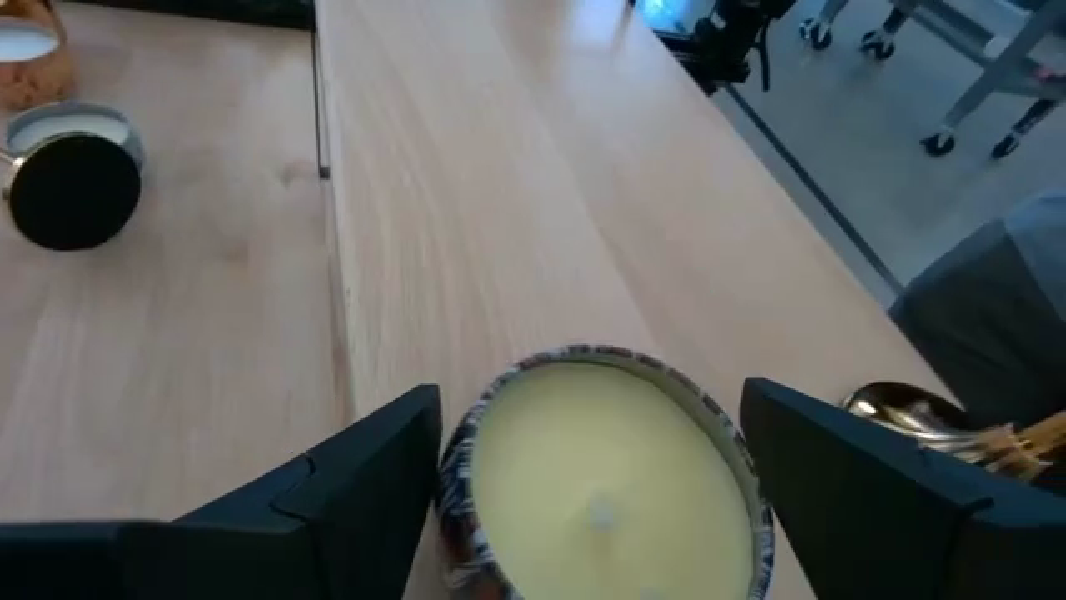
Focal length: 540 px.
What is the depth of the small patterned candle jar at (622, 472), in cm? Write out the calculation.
True span ~ 5.7 cm
Opposite edges: (440, 472), (753, 472)
Apparent span = 753 - 440 = 313 px
Depth = focal length * true span / apparent span = 540 * 5.7 / 313 = 9.8 cm
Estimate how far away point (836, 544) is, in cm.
7.8
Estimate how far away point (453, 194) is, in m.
0.189
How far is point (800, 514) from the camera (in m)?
0.087
